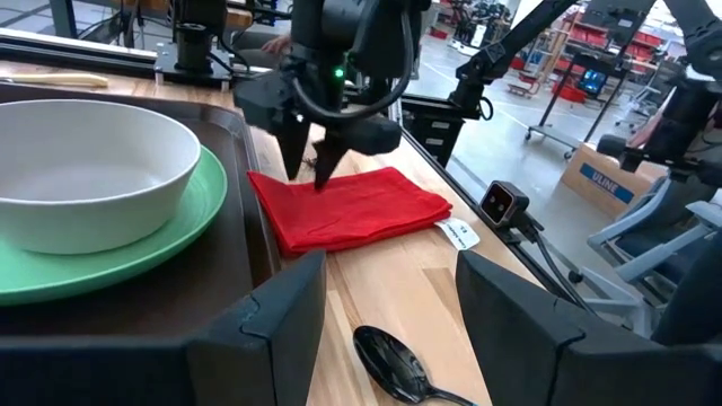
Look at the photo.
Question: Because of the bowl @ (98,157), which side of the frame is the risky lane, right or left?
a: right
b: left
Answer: b

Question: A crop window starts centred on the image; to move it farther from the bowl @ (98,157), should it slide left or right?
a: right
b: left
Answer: a

